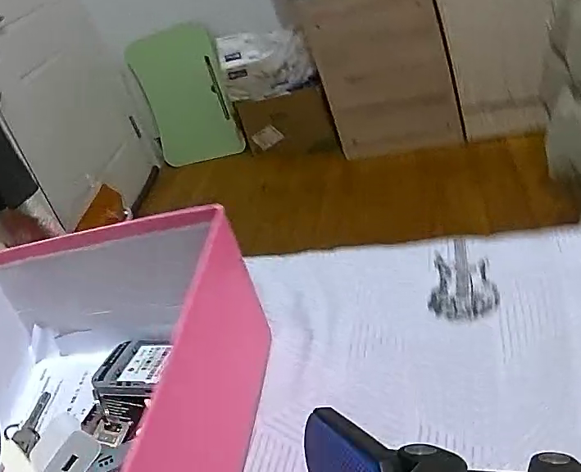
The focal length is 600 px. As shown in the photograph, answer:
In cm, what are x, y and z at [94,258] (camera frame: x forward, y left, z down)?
(40.3, 13.3, 1.5)

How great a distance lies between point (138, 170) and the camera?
2449mm

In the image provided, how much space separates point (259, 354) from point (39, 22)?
1948 millimetres

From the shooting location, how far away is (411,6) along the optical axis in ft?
6.021

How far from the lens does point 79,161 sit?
205.3 centimetres

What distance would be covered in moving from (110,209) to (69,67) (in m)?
0.710

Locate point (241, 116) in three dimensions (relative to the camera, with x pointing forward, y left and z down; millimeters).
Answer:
(2312, 178, -455)

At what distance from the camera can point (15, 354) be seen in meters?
0.438

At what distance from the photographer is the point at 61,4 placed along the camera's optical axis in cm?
207.6

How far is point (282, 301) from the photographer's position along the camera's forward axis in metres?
0.450

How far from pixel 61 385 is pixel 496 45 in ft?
5.919

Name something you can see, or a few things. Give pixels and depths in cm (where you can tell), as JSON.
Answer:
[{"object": "white charger", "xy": [68, 457], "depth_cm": 32.6}, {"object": "key", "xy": [29, 431]}]

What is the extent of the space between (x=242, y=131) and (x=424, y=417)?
2.218 metres

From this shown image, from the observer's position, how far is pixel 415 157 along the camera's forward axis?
2080mm

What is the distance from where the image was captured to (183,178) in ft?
8.160

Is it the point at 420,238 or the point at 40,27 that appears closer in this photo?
the point at 420,238

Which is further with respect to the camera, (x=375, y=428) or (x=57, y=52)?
(x=57, y=52)

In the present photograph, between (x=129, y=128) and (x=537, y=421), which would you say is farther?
(x=129, y=128)
